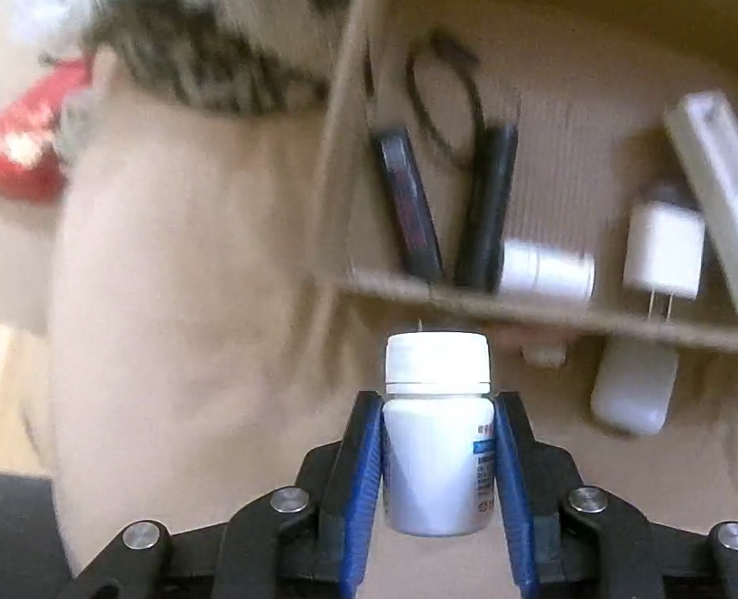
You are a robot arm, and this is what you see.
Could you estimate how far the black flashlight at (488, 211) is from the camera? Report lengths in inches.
9.4 inches
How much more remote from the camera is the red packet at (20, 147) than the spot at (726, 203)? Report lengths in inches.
19.7 inches
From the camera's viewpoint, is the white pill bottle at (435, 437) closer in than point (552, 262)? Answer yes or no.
yes
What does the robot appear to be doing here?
Gripping a white bottle near a box
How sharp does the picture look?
Rather soft and blurry, especially the background
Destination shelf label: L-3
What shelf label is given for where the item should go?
The item should go to shelf L-3.
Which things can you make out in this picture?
There's a white bottle in a gripper, a cardboard box holding dark stick-like items, a white plug and other white objects, and something red off to the left.
